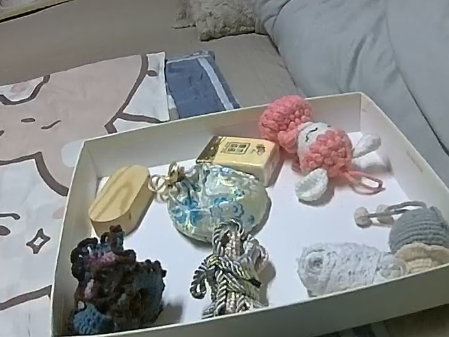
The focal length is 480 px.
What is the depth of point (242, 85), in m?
0.699
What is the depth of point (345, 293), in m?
0.307
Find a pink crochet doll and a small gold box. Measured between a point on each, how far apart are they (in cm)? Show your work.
Pink crochet doll: at (324, 148), depth: about 44.1 cm
Small gold box: at (256, 157), depth: about 46.8 cm
Offset in the image plane: about 6.3 cm
Depth offset = 46.8 - 44.1 = 2.7 cm
Straight-line distance = sqrt(offset in the image plane^2 + depth offset^2) = sqrt(6.3^2 + 2.7^2) = 6.9 cm
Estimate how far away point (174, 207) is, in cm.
42.1
